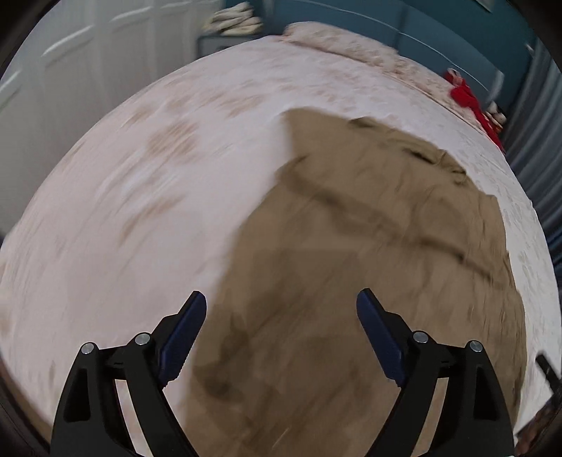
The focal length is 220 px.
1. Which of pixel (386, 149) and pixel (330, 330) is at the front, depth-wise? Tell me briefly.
Comparing pixel (386, 149) with pixel (330, 330), the nearer to the camera is pixel (330, 330).
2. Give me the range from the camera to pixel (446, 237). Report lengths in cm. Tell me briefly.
In this image, the depth of pixel (446, 237) is roughly 21.3 cm.
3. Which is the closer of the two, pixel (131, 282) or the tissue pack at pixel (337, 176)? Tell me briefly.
I don't see the tissue pack anywhere in the frame.
